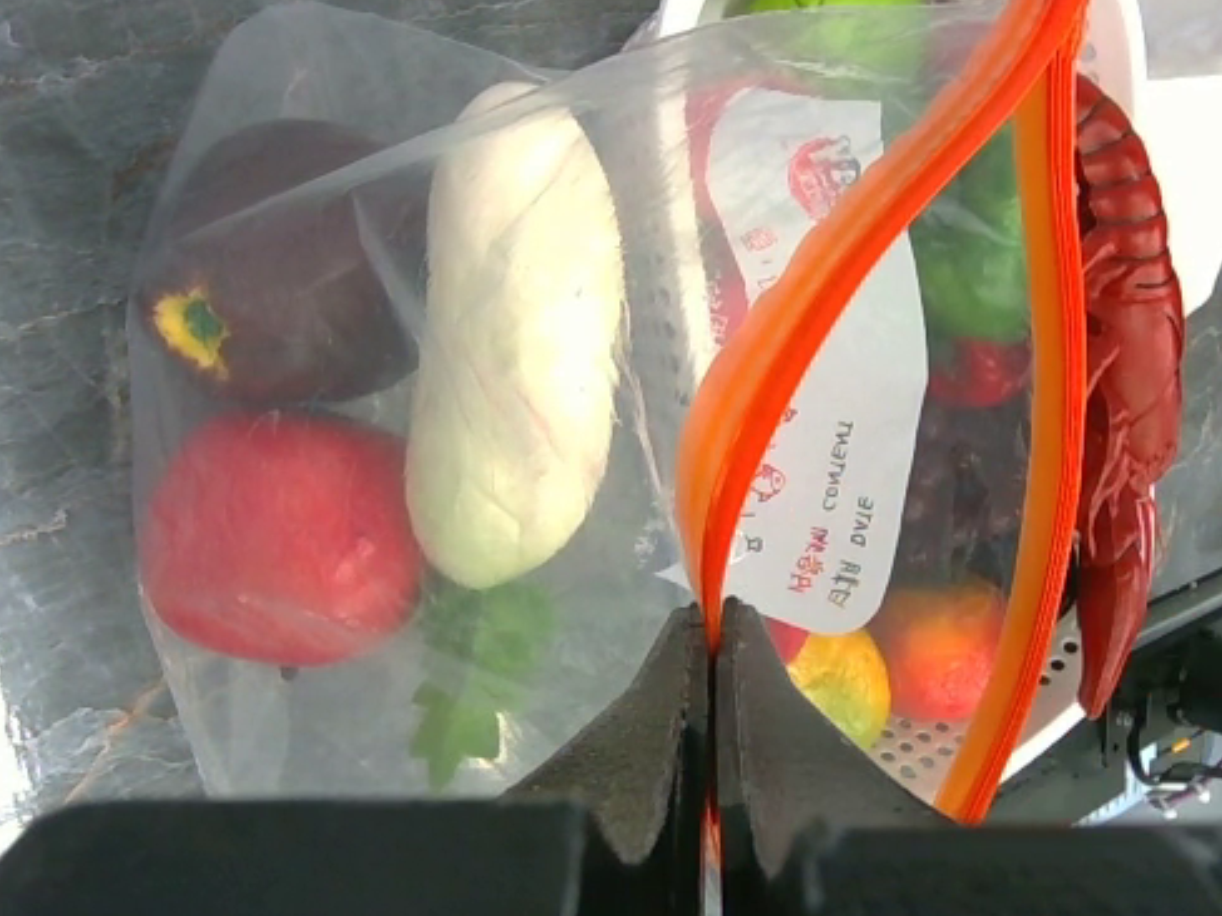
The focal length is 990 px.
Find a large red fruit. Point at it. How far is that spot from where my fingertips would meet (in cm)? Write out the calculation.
Where the fingertips would meet: pixel (713, 623), depth ≈ 14.9 cm
Large red fruit: pixel (277, 540), depth ≈ 25.8 cm
Forward = object depth - fingertip depth = 25.8 - 14.9 = 10.9 cm
Right of the fingertips ≈ -11.6 cm
Down from the fingertips ≈ -0.8 cm
Total distance = √(forward² + right² + down²) = √(10.9² + (-11.6)² + (-0.8)²) = 15.9 cm
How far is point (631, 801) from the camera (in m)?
0.077
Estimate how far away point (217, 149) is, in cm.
29.3
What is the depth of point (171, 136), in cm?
28.7
